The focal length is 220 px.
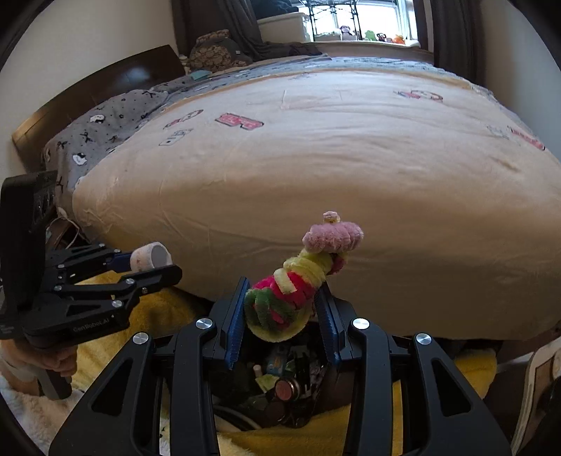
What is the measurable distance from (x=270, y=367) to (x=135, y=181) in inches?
19.60

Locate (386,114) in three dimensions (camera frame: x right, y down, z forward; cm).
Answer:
(14.7, -16.1, 24.3)

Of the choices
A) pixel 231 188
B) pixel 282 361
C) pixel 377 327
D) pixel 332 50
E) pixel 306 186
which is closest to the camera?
pixel 377 327

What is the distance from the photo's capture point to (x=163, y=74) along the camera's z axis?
1192 mm

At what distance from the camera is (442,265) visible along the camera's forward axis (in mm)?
145

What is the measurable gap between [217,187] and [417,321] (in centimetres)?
28.0

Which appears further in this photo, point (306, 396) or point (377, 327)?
point (306, 396)

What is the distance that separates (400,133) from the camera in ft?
0.652

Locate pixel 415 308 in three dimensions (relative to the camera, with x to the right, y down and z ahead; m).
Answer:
(0.148, 0.085, 0.192)

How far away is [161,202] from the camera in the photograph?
243 millimetres

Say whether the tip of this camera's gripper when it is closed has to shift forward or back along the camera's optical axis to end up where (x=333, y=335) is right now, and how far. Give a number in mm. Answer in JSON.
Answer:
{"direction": "back", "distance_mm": 59}

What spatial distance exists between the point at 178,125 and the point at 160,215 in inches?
12.23

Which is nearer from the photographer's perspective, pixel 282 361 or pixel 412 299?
pixel 412 299

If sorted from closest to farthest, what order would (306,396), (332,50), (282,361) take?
1. (306,396)
2. (282,361)
3. (332,50)

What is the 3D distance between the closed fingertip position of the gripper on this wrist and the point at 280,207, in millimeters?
81

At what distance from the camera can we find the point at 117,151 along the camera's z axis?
0.489 meters

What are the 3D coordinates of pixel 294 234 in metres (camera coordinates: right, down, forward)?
(0.013, 0.003, 0.187)

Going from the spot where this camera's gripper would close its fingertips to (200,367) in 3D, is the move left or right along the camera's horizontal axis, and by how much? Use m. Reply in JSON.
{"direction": "left", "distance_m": 0.025}

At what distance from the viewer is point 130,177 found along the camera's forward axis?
0.303m

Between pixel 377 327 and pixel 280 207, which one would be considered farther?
pixel 280 207

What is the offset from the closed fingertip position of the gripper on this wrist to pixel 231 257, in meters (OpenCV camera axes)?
(-0.055, -0.007, 0.104)

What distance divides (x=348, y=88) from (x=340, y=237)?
16.47 inches

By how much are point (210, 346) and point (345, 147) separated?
0.201 metres

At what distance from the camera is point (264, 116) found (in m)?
0.313

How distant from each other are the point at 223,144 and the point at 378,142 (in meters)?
0.191

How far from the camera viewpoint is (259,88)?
0.511 metres

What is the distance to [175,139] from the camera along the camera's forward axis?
1.127 ft
